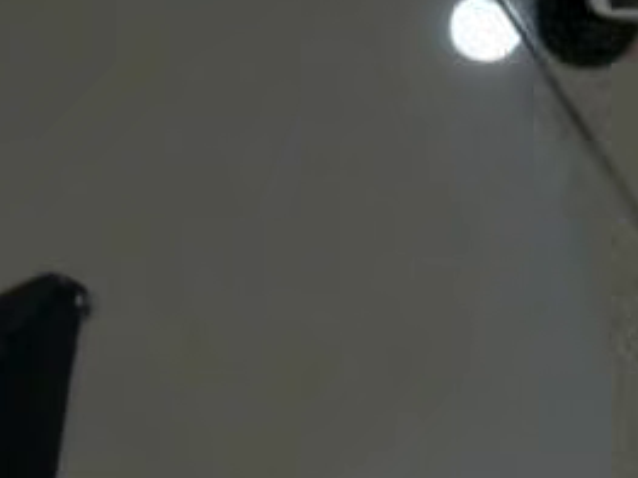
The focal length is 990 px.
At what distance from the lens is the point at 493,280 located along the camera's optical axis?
0.679m

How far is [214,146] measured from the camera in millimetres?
652

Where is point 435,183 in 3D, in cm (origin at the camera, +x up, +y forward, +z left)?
(3.7, 65.2, -7.7)

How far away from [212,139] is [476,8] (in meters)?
0.190

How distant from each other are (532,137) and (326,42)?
0.476ft

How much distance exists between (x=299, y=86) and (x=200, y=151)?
8.1 cm

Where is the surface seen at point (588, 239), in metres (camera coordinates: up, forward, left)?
(0.000, 0.656, -0.178)

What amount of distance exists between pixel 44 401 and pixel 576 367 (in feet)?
2.107

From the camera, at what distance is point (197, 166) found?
0.658 metres

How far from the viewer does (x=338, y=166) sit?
0.652m

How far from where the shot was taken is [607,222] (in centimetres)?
65.0

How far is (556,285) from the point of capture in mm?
674

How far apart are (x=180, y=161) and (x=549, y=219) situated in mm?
247

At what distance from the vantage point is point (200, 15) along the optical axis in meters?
0.617

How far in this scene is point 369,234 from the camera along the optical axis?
2.207ft

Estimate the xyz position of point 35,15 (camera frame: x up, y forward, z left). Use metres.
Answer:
(0.142, 0.623, 0.181)

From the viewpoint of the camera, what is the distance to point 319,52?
622mm

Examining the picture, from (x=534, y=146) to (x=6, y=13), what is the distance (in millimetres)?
350
